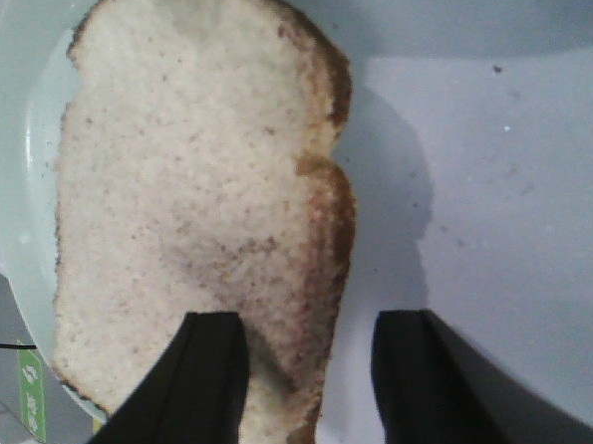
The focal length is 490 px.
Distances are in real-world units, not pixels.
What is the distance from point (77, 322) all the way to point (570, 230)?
158mm

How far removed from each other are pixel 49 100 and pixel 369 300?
188 millimetres

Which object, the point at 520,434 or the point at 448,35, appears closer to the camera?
the point at 520,434

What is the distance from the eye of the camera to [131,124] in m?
0.144

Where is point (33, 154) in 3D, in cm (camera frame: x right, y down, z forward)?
(-13.5, -3.5, 25.5)

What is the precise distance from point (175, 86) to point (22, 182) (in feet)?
0.554

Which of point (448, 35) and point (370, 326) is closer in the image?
point (448, 35)

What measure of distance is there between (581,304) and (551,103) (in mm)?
46

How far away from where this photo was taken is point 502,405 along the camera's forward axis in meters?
0.069

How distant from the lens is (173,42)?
0.421ft

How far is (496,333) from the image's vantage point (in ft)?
0.406

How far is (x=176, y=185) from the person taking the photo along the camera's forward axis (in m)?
0.135

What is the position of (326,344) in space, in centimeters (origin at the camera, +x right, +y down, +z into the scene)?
(0.7, 3.0, 11.9)

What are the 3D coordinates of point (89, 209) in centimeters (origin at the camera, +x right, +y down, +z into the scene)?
(-6.9, -0.4, 16.4)

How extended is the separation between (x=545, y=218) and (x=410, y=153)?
37mm

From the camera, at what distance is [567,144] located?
0.357 ft

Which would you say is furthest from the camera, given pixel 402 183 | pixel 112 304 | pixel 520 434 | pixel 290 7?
pixel 112 304

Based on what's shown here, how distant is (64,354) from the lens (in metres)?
0.185

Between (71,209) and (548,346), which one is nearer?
(548,346)

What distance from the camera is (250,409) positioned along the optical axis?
0.415ft

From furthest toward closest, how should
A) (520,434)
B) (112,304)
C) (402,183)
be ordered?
(112,304), (402,183), (520,434)

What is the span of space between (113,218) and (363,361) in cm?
9.0

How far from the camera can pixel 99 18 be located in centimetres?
14.6
